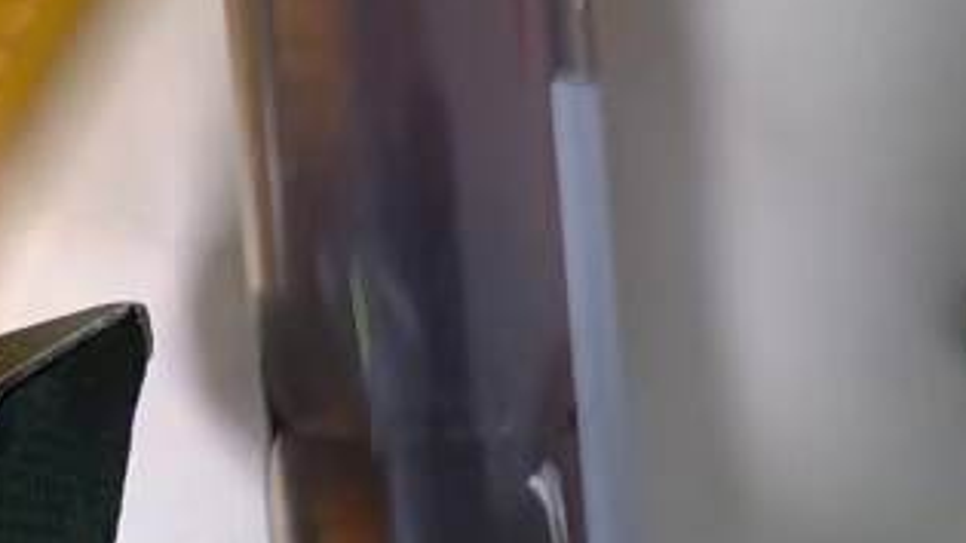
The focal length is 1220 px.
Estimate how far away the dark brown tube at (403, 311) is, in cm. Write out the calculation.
Physical size ~ 2.7 cm
Edges: (257, 317), (616, 303)
Apparent size = sqrt((616 - 257)**2 + (317 - 303)**2) = 359 px
Distance from the camera = focal length * physical size / apparent size = 1220 * 2.7 / 359 = 9.2 cm
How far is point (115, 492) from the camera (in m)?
0.090
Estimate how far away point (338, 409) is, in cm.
9.0
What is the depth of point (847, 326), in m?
0.108
